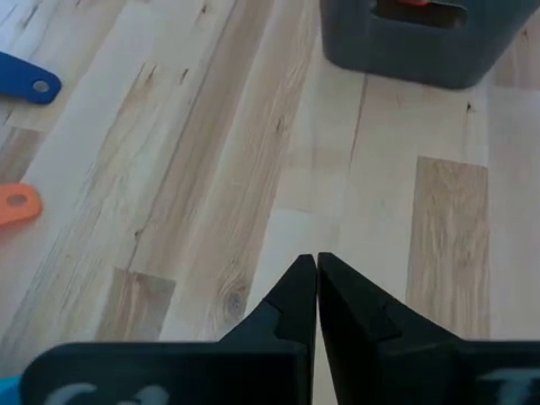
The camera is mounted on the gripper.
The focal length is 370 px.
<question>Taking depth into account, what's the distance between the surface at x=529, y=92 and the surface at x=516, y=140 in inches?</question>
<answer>about 1.8 inches</answer>
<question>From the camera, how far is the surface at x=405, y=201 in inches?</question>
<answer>about 9.0 inches</answer>
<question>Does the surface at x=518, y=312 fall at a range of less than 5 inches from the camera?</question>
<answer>no</answer>
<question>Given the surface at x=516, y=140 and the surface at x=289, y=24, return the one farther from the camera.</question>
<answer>the surface at x=289, y=24</answer>
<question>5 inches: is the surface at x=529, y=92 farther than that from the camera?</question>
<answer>yes</answer>
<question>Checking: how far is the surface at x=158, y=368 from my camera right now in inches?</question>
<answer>about 1.4 inches</answer>
